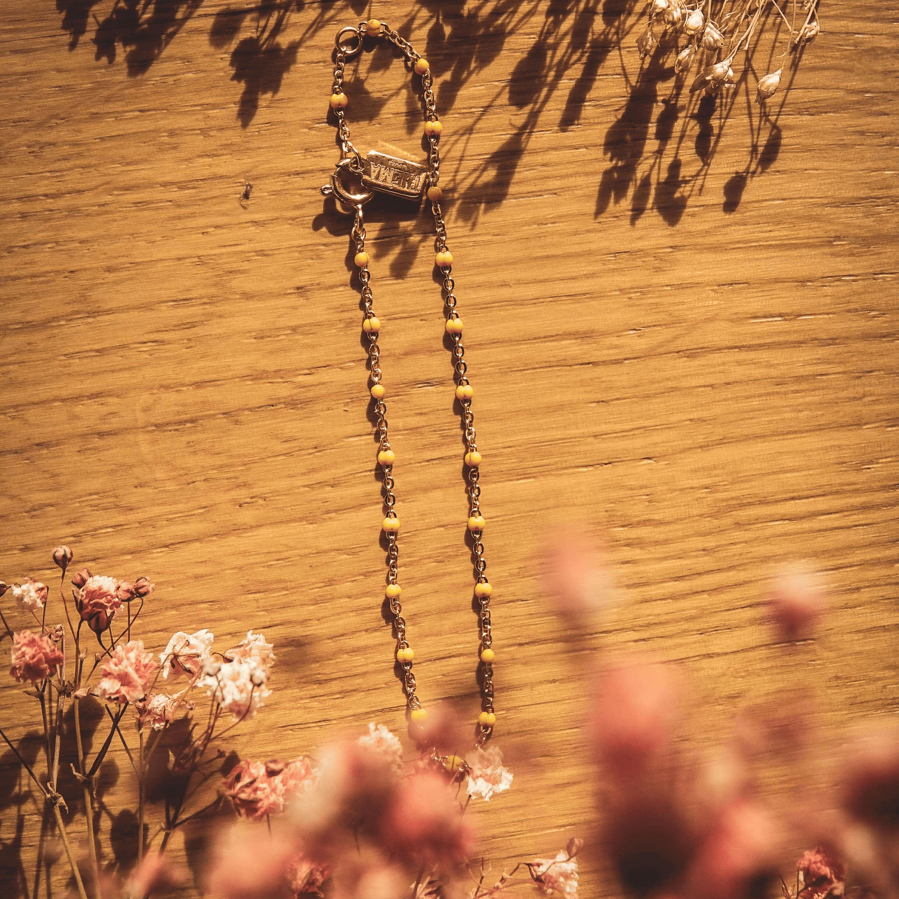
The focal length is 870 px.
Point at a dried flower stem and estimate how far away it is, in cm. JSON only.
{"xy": [87, 799], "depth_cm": 9.6}
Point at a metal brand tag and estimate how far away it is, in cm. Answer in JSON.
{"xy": [393, 175], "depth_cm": 10.8}
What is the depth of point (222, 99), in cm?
10.8
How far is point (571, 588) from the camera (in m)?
0.11
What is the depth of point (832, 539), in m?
0.11
